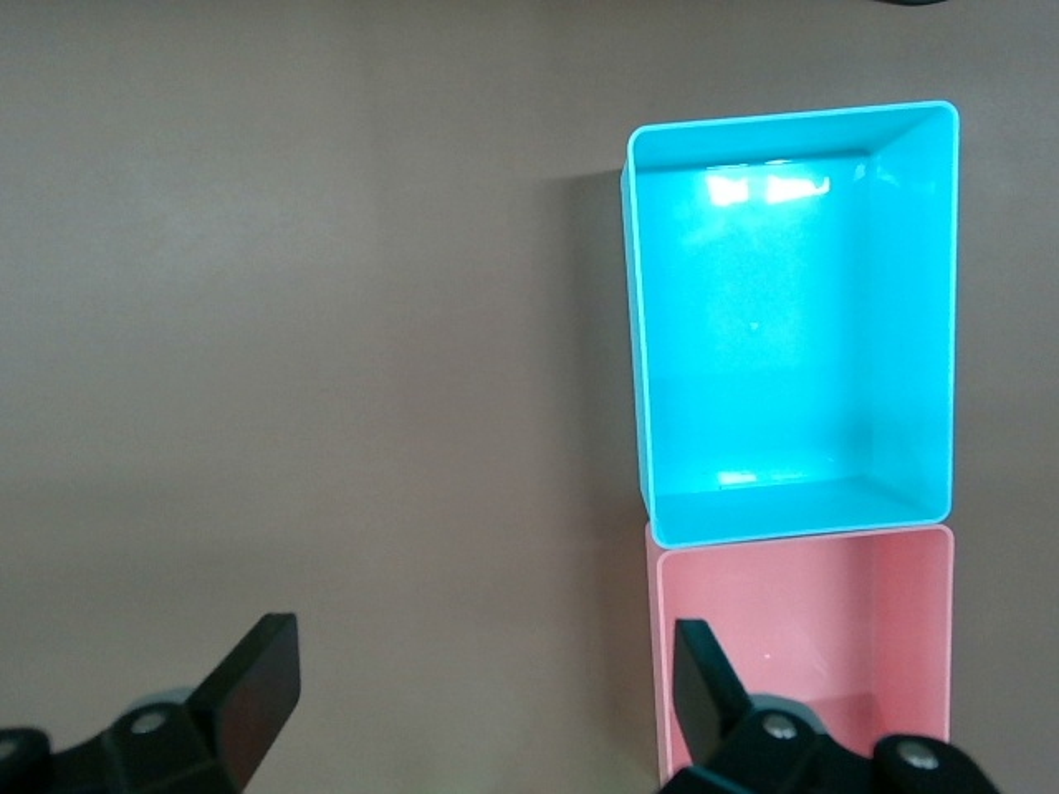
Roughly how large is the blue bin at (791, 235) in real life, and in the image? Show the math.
Actual size: about 32.2 cm
Edge pixels: (787, 114), (813, 531)
Size in the image = sqrt((813 - 787)^2 + (531 - 114)^2) = 418 px
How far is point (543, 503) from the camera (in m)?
0.60
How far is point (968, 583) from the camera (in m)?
0.62
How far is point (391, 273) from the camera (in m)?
0.57
